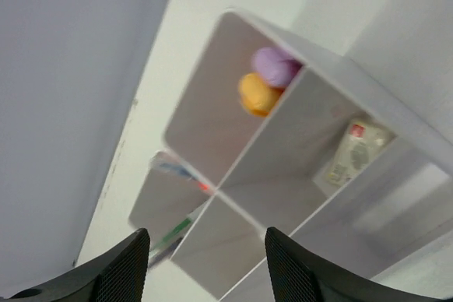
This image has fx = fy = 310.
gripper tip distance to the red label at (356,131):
0.15 m
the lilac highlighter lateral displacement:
0.03 m to the right
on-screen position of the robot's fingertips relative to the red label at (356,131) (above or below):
below
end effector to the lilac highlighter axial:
0.07 m
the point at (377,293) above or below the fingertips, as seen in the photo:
below
